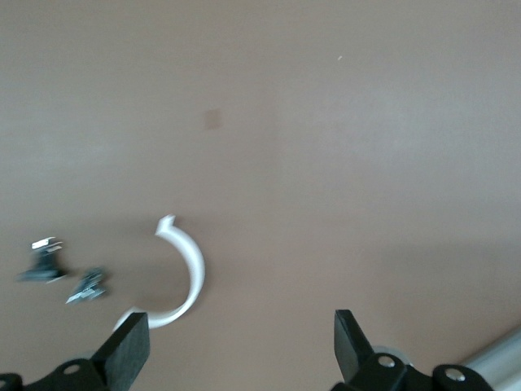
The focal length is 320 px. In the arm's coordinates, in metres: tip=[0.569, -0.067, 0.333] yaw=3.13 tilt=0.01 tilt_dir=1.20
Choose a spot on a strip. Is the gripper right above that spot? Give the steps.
Strip: at (88, 285)
Where the gripper would land: (257, 216)
Offset right in the image ~ -0.271 m
Offset up in the image ~ -0.101 m
Image right, in the arm's axes = (cos(yaw), sin(yaw)) = (cos(3.13), sin(3.13)) = (-1.000, 0.012)
Image up, in the arm's axes = (-sin(yaw), cos(yaw)) = (-0.012, -1.000)
Move = offset right * image right + offset up * image up = -0.271 * (-1.000, 0.012) + (-0.101) * (-0.012, -1.000) = (0.272, 0.098) m
Target = tip + move = (0.569, -0.067) + (0.272, 0.098) = (0.841, 0.031) m
Length of the move = sqrt(0.272**2 + 0.098**2) = 0.289 m
Lined up (within 0.02 m)? 0.289 >= 0.02, so no
